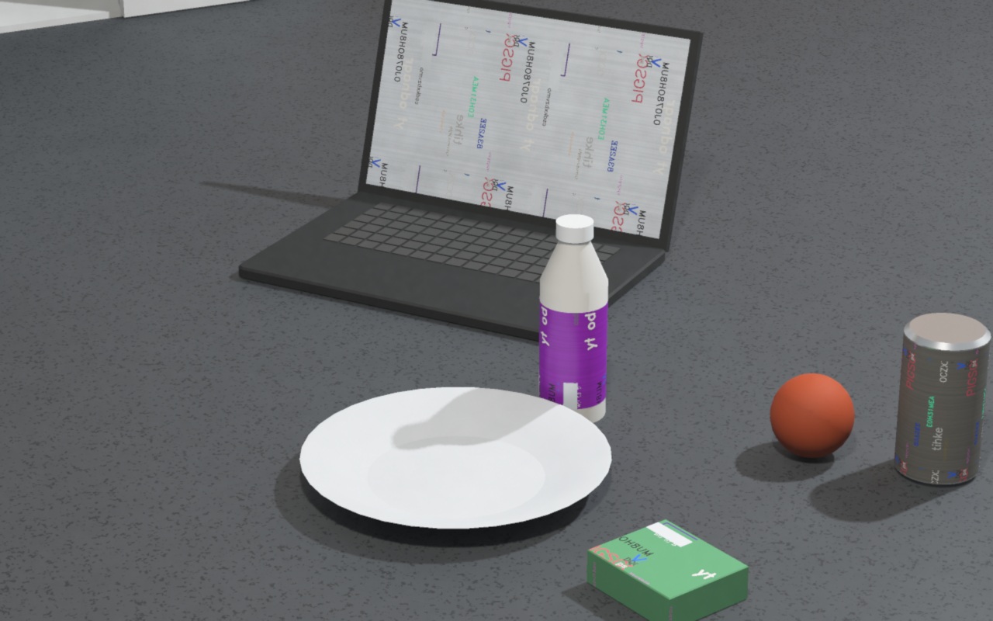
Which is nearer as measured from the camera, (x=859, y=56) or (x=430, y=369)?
(x=430, y=369)

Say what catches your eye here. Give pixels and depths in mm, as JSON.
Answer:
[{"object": "laptop", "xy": [500, 161], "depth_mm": 2355}, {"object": "can", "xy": [942, 399], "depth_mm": 1832}]

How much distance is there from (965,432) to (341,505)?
1.581 ft

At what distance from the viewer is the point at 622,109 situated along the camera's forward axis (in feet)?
7.534

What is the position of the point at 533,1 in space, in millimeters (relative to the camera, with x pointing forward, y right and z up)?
(3097, 48, 398)

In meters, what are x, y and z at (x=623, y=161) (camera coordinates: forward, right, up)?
(2.298, 0.121, 0.142)

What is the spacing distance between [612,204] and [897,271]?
27.7 cm

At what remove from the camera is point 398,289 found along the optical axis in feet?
7.194

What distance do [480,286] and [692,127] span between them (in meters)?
0.530

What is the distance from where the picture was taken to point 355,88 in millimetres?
2771

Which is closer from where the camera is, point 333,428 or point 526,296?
point 333,428

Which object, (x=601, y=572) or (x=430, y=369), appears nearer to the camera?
(x=601, y=572)

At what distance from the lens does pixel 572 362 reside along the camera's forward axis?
1.940 meters

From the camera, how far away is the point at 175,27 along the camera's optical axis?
9.812ft

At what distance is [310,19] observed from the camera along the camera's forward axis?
3022 mm

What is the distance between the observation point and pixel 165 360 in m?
2.079

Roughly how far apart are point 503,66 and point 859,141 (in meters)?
0.465

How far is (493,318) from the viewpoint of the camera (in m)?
2.133
